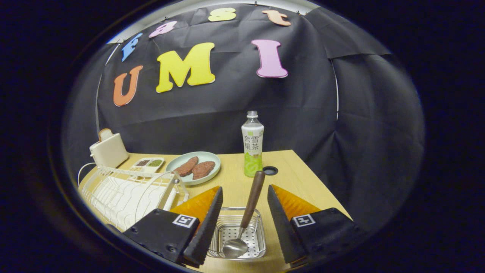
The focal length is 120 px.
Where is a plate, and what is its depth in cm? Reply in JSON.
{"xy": [206, 156], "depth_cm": 49.0}
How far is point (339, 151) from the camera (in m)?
0.568
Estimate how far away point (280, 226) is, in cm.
7.6
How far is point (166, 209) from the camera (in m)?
0.195
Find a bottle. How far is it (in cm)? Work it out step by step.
Position in the image: (251, 128)
Endpoints: (243, 144), (262, 144)
Apparent span = 262 − 243 = 19 px
Actual span ≈ 5.1 cm
Distance from the camera = focal length × actual span ÷ apparent span = 120 × 5.1 ÷ 19 = 32.2 cm
